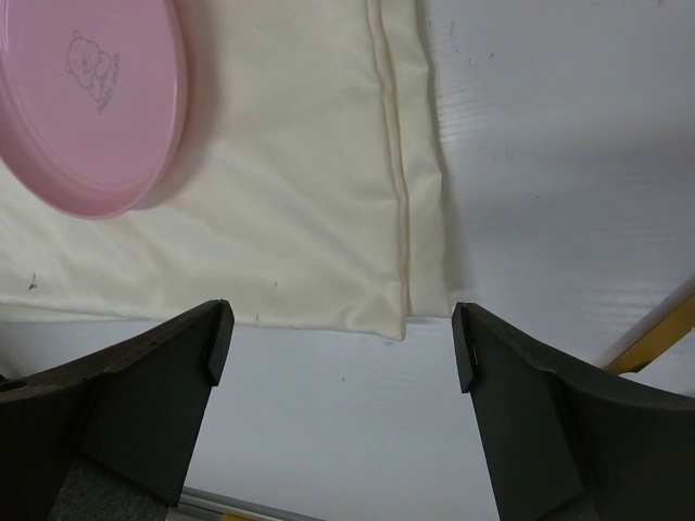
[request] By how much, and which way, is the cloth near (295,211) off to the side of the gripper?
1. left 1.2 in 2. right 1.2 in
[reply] 1.
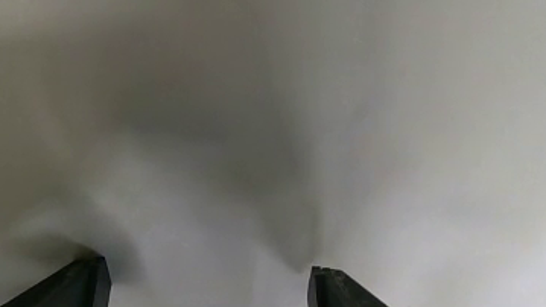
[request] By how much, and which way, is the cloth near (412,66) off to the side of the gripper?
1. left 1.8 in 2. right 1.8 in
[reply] 2.
